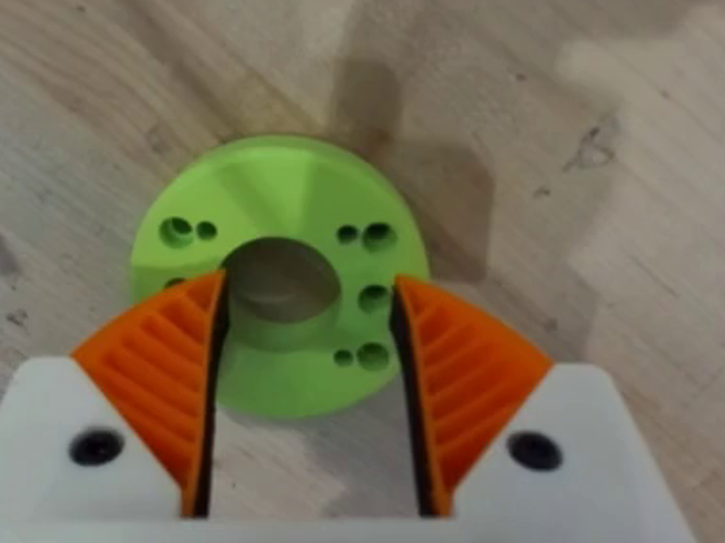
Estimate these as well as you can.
* **measured depth of the green disc @ (278, 303):** 8.8 inches.
* **dist the spot at pixel (6, 272) to the green disc @ (278, 303):** 3.6 inches.
* **camera-to-spot at pixel (523, 109) distance:** 7.9 inches.
* **distance camera to the spot at pixel (335, 92):** 7.8 inches.
* **3D distance between the spot at pixel (310, 333) and the spot at pixel (104, 312):** 2.8 inches.
* **the spot at pixel (666, 213) z distance from camera:** 8.4 inches.
* **the spot at pixel (335, 92) to the spot at pixel (523, 109) straight line:** 2.1 inches.
